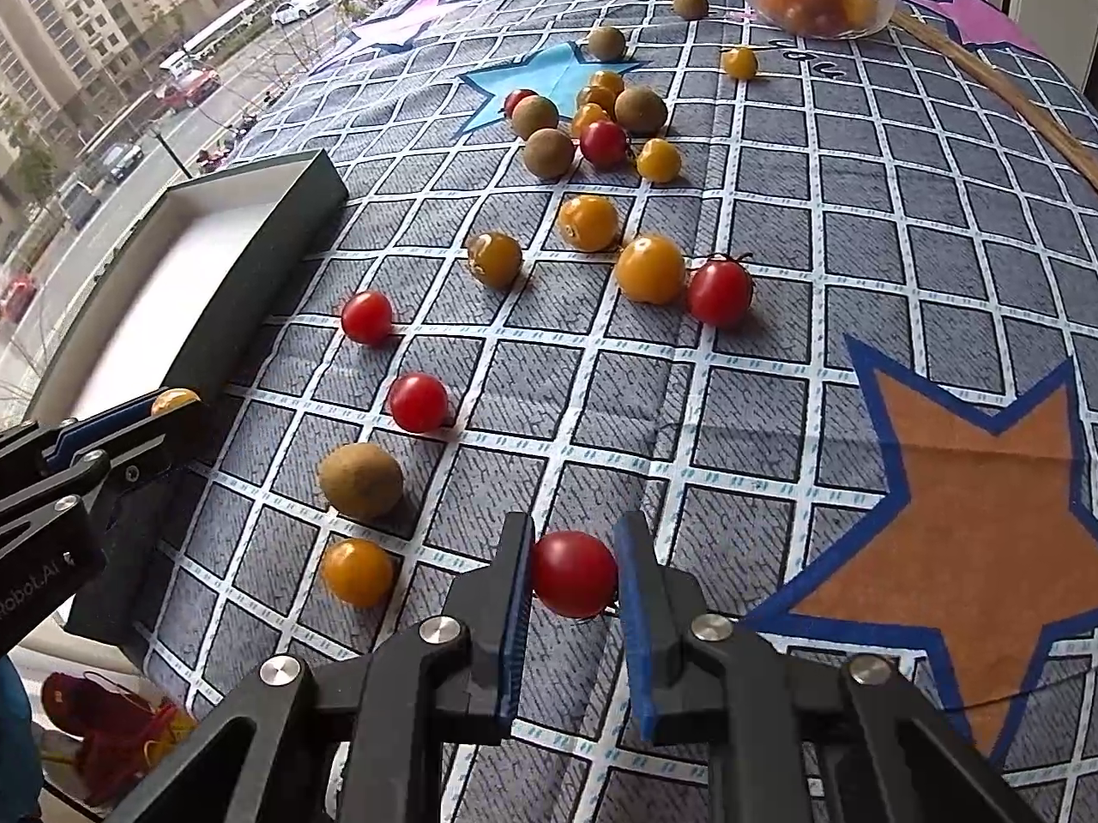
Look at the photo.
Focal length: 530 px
The true width of the yellow tomato seen at (648, 269) is 2.5 cm.
The yellow tomato seen at (648, 269) lies at roughly 17.9 cm from the camera.
